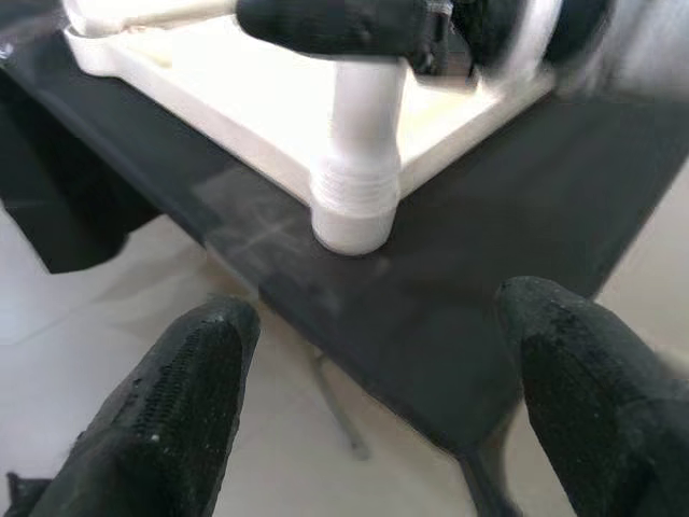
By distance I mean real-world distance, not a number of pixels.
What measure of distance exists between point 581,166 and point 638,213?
6.6 cm

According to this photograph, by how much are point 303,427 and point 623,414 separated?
90.1 centimetres

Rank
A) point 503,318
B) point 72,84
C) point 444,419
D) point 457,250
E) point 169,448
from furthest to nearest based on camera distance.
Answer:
1. point 72,84
2. point 457,250
3. point 444,419
4. point 503,318
5. point 169,448

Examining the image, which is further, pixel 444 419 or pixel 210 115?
pixel 210 115

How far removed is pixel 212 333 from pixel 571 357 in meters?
0.062

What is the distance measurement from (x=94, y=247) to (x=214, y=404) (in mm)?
937

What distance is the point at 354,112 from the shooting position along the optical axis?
0.228 meters

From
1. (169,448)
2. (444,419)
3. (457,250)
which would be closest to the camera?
(169,448)

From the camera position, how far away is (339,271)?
28.9cm

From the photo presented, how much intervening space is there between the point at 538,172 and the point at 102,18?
39.7 cm

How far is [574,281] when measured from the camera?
0.304 m

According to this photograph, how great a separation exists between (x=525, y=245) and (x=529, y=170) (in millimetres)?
96

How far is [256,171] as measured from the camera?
34.8 centimetres

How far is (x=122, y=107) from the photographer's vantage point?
1.284 feet

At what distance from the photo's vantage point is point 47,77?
1.357 ft

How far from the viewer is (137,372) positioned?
0.229ft

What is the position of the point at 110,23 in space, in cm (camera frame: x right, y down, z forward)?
(-20.3, -20.4, 37.1)

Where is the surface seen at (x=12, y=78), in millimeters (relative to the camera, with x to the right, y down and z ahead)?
(-326, -178, 422)

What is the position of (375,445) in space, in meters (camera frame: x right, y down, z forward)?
(0.059, 0.381, 0.891)

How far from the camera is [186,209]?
321 millimetres

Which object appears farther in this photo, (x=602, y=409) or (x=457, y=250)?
(x=457, y=250)

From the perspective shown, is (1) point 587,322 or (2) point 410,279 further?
(2) point 410,279

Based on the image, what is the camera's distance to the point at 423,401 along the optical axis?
24.1 centimetres
